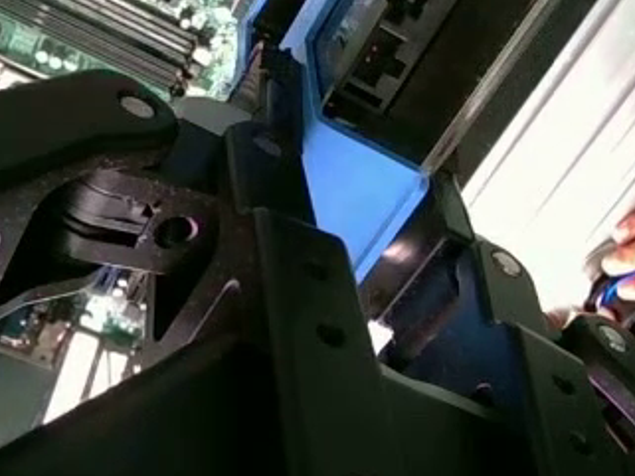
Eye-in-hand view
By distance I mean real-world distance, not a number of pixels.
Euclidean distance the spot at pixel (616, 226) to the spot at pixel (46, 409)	36.0cm.
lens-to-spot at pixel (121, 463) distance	6.8cm.
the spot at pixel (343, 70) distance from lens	14.8cm.
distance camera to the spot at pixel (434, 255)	13.2cm.
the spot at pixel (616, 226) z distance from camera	49.7cm.
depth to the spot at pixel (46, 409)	44.2cm.
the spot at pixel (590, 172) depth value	47.8cm.
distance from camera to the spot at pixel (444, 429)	8.9cm.
